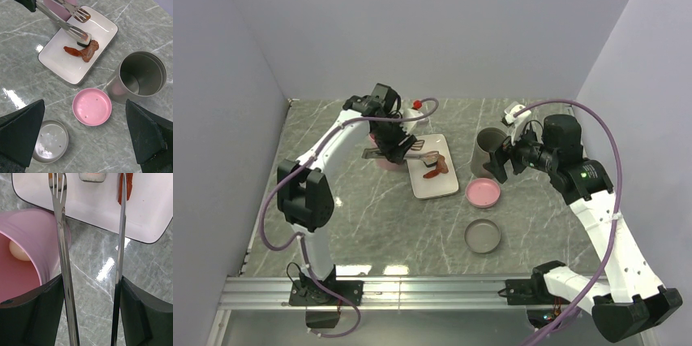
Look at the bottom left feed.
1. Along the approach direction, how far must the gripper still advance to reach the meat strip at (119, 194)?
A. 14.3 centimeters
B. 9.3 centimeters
A
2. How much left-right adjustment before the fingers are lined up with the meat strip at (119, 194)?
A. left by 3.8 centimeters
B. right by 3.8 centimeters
B
